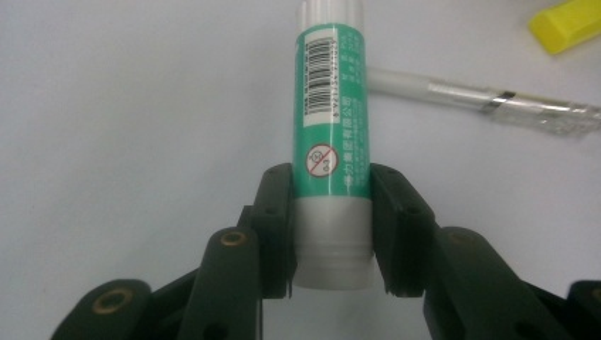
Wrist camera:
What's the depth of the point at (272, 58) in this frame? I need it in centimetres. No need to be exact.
16 centimetres.

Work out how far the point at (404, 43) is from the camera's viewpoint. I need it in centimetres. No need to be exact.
Roughly 17 centimetres.

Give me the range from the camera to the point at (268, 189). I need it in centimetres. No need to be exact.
Close to 9 centimetres.

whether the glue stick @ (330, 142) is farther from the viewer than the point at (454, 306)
Yes.

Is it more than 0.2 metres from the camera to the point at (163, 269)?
No.

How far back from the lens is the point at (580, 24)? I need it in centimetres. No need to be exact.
Around 16 centimetres.

